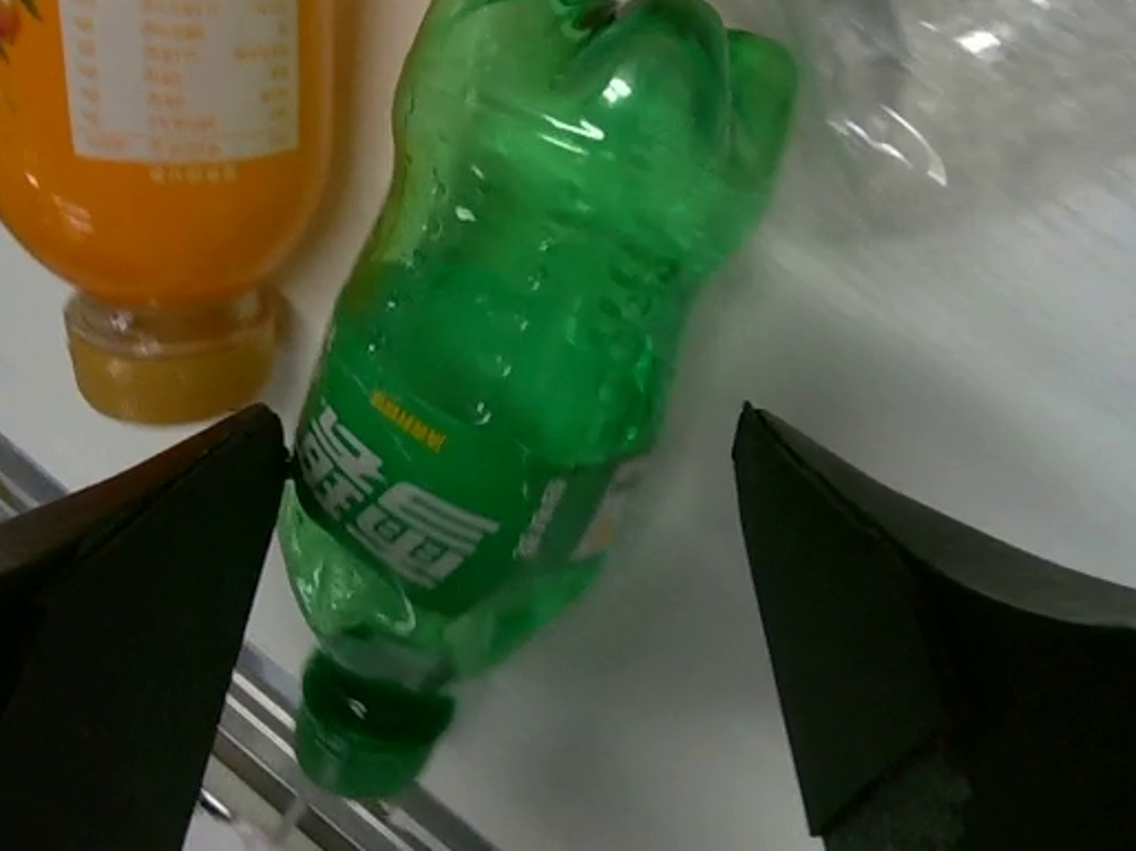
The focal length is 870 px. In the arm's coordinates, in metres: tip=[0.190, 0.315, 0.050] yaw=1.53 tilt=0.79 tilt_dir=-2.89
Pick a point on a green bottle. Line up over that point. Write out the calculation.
Green bottle: pixel (524, 321)
Where the gripper would land: (509, 430)
Error right in the image ~ 0.006 m
Error up in the image ~ 0.020 m
Image right, in the arm's axes = (cos(yaw), sin(yaw)) = (cos(1.53), sin(1.53)) = (0.041, 0.999)
Image up, in the arm's axes = (-sin(yaw), cos(yaw)) = (-0.999, 0.041)
Move = error right * image right + error up * image up = 0.006 * (0.041, 0.999) + 0.020 * (-0.999, 0.041) = (-0.020, 0.007) m
Target = tip + move = (0.190, 0.315) + (-0.020, 0.007) = (0.170, 0.322) m
Length of the move = sqrt((-0.020)**2 + 0.007**2) = 0.021 m
Lined up to begin with (within 0.02 m)? 0.021 >= 0.02, so no
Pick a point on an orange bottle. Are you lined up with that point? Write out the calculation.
Orange bottle: pixel (138, 78)
Where the gripper would land: (509, 430)
Error right in the image ~ -0.051 m
Error up in the image ~ 0.057 m
Image right, in the arm's axes = (cos(yaw), sin(yaw)) = (cos(1.53), sin(1.53)) = (0.041, 0.999)
Image up, in the arm's axes = (-sin(yaw), cos(yaw)) = (-0.999, 0.041)
Move = error right * image right + error up * image up = -0.051 * (0.041, 0.999) + 0.057 * (-0.999, 0.041) = (-0.059, -0.049) m
Target = tip + move = (0.190, 0.315) + (-0.059, -0.049) = (0.131, 0.266) m
Length of the move = sqrt((-0.059)**2 + (-0.049)**2) = 0.077 m
Lined up (within 0.02 m)? 0.077 >= 0.02, so no
